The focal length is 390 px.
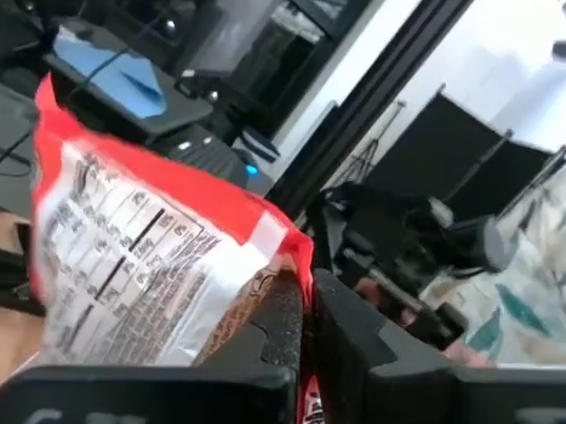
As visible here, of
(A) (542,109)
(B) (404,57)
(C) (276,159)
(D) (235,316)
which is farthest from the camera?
(C) (276,159)

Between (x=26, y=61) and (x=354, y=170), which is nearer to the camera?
(x=26, y=61)

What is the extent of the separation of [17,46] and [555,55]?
3078 millimetres

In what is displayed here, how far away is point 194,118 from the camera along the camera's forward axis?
1101 mm

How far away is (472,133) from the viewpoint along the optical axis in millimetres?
2657

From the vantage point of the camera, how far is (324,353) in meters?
0.08

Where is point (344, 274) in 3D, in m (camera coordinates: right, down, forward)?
(0.090, 0.092, 0.580)

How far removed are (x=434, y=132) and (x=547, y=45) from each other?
0.89 metres

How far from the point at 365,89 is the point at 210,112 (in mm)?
939

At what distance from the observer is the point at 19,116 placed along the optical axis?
8.015 feet

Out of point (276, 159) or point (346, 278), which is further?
point (276, 159)

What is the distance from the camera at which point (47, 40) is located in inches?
20.61

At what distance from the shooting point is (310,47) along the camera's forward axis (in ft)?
11.00

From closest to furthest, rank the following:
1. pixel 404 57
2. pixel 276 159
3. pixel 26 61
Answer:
pixel 404 57
pixel 26 61
pixel 276 159

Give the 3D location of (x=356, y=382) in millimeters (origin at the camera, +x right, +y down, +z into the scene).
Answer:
(12, 28, 63)

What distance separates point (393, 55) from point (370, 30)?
2.96 metres

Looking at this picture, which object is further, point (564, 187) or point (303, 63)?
point (303, 63)

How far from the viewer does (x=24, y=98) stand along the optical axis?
105.20 inches

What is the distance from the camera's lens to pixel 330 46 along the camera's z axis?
3.27 metres

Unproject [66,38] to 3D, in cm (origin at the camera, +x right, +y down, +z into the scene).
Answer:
(-50.0, -40.0, 87.8)

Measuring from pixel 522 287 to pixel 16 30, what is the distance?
228.5 centimetres

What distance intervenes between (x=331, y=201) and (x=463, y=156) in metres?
2.15

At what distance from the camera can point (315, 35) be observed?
10.916 ft
